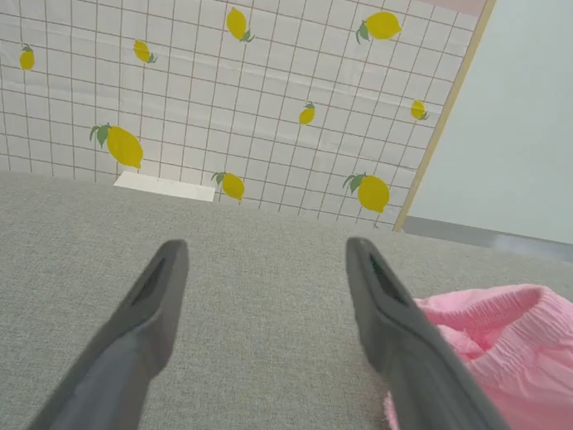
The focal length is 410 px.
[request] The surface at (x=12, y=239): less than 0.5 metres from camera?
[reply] Yes.
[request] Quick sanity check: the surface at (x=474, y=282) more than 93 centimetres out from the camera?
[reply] No.
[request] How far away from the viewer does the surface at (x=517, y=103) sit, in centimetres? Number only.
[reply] 107.7
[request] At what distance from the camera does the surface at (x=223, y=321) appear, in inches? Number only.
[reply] 10.9
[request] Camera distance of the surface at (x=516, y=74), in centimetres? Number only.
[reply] 104.1
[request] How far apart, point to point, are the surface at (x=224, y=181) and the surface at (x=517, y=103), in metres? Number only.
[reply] 0.764
